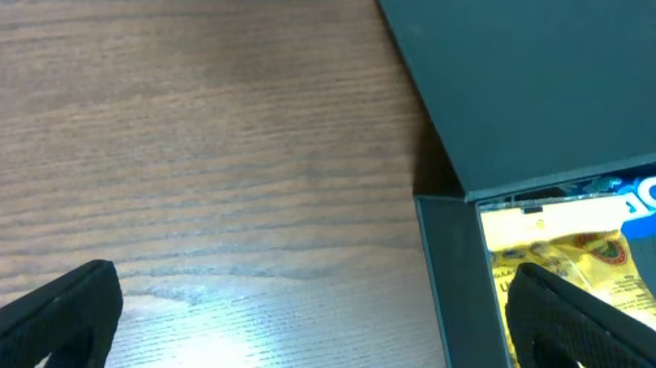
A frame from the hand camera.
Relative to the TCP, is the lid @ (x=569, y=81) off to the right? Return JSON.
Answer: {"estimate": true}
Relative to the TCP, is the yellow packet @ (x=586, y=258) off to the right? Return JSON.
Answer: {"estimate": true}
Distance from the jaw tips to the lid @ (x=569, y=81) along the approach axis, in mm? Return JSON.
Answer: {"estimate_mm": 176}
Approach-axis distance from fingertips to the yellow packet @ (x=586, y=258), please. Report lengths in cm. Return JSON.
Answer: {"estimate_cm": 11.4}
